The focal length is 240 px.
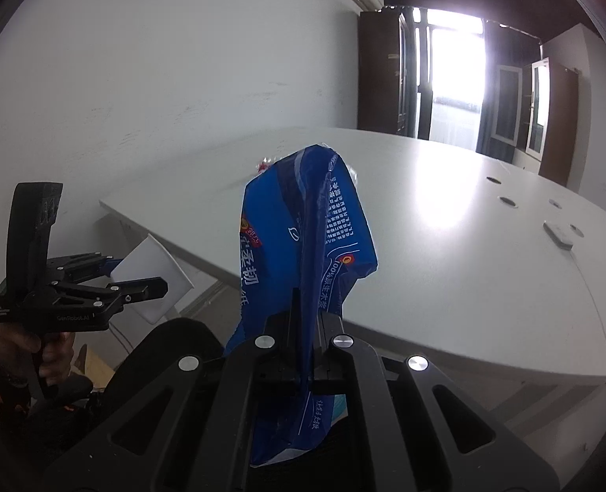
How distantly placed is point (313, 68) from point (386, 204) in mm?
1494

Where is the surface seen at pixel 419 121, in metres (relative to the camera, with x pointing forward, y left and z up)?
(2.798, -1.653, 1.741)

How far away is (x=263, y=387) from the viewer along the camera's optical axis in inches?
2.81

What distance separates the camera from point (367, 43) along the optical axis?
174.7cm

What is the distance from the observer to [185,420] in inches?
1.90

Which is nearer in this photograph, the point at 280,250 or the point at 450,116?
the point at 280,250

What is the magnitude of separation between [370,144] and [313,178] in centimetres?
89.3

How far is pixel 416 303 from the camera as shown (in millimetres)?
228

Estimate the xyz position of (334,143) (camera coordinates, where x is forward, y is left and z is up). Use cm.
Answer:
(85.8, -11.9, 38.7)

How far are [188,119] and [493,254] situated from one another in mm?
1029

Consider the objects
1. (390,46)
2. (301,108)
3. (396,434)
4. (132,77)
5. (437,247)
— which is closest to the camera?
(396,434)

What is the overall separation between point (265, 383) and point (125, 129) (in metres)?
0.881

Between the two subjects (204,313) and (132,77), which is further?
(204,313)

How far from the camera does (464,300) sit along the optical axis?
0.223m

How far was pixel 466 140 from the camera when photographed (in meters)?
2.638

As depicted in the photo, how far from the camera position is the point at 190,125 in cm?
80.3

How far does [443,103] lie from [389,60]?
139.7 centimetres

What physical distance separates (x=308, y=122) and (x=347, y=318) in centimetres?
162.6

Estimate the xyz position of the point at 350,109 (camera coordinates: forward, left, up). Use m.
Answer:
(2.093, -0.473, 1.351)

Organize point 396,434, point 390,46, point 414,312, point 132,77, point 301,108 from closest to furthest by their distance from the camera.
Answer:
point 396,434, point 414,312, point 132,77, point 301,108, point 390,46

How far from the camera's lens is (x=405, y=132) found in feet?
8.680

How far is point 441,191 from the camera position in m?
0.477

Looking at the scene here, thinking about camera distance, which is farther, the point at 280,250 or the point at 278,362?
the point at 280,250
